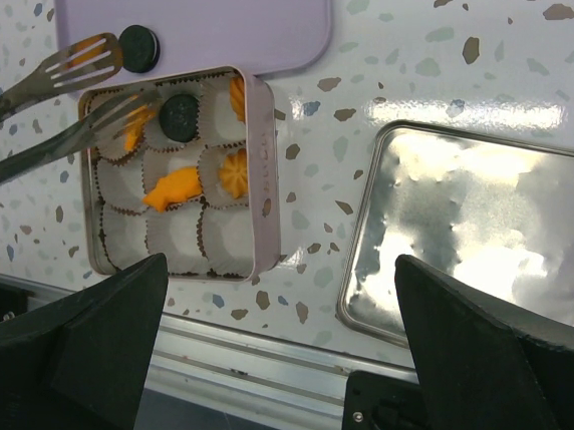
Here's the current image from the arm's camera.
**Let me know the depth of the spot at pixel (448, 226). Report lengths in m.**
0.324

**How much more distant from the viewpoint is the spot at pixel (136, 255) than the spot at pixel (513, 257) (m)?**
0.107

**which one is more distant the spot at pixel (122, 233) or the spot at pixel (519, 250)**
spot at pixel (122, 233)

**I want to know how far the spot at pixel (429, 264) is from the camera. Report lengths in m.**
0.331

